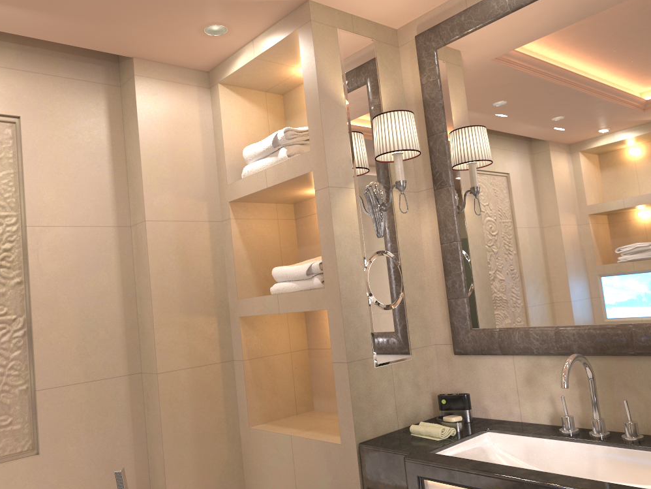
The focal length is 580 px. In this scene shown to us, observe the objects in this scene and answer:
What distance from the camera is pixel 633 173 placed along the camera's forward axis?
1.78 m

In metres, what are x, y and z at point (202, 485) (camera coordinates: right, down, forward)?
(-0.52, 1.02, 2.45)

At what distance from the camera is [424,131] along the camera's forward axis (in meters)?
2.41

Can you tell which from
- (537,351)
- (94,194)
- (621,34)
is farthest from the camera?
(94,194)

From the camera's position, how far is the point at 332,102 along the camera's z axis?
2195mm

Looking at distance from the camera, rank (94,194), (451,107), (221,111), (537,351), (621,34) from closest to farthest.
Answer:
(621,34)
(537,351)
(451,107)
(94,194)
(221,111)

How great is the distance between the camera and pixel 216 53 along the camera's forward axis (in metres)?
2.57

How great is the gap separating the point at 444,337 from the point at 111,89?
5.94ft

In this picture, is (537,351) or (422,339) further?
(422,339)

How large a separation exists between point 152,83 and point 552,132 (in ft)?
5.50

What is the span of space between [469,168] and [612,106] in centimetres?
55

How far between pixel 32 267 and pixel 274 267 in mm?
1033

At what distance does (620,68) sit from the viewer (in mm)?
1802

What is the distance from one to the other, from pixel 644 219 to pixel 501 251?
0.50 metres

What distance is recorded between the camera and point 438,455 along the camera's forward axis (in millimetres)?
1790

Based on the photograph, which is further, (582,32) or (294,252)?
(294,252)

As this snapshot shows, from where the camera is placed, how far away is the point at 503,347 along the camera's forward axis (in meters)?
2.10

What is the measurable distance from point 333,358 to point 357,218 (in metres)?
0.53

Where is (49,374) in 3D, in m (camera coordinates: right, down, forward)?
(-1.08, 0.51, 2.26)

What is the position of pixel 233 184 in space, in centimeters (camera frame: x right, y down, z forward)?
(-41, -27, 260)

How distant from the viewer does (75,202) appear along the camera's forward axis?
2415 millimetres

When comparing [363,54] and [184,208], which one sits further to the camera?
[184,208]

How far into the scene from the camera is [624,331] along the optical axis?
179cm
